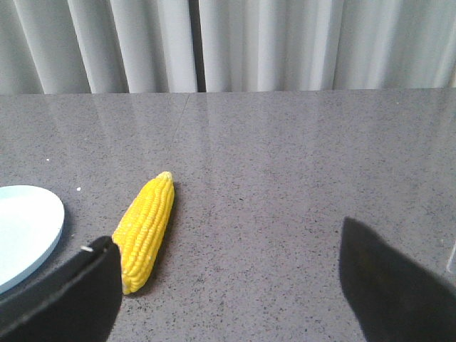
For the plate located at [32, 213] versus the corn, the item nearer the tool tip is the corn.
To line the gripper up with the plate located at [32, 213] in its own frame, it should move 0.252 m to the left and 0.148 m down.
